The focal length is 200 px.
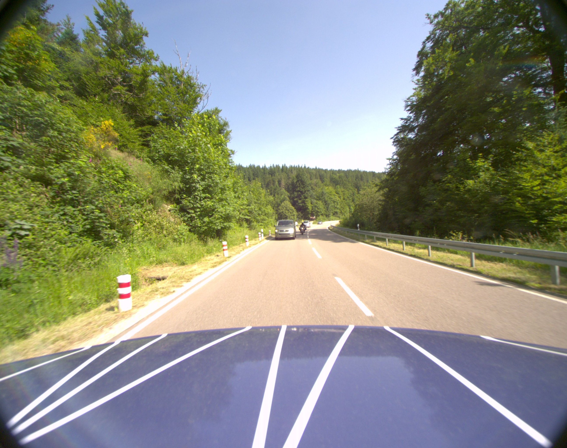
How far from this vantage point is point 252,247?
47.0ft

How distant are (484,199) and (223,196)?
15.6 meters

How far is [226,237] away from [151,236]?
5981 mm

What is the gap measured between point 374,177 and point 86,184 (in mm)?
65520

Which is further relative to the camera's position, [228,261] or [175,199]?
[175,199]

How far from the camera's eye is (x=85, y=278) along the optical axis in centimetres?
523

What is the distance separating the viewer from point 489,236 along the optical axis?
10879mm

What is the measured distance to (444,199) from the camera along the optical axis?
1386 cm

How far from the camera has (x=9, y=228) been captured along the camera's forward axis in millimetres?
4940

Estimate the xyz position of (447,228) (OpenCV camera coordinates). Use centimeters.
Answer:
(1091, 12, 1337)

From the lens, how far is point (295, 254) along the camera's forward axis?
417 inches

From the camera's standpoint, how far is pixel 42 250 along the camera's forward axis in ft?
17.3

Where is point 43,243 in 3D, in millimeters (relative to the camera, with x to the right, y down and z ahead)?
(-7086, 508, 5857)

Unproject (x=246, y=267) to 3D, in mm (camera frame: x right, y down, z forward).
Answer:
(-1474, 1618, 7759)

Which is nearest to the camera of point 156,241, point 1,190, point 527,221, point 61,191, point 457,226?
point 1,190

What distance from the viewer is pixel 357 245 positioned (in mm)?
13914

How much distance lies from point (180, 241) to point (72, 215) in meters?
3.78

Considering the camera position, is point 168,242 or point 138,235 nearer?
point 138,235

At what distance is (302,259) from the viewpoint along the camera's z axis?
29.3 feet

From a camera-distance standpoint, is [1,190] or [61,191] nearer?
[1,190]

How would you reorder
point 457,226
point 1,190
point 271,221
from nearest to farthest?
point 1,190
point 457,226
point 271,221

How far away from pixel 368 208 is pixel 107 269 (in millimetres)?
58374

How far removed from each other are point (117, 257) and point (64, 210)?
7.05 feet
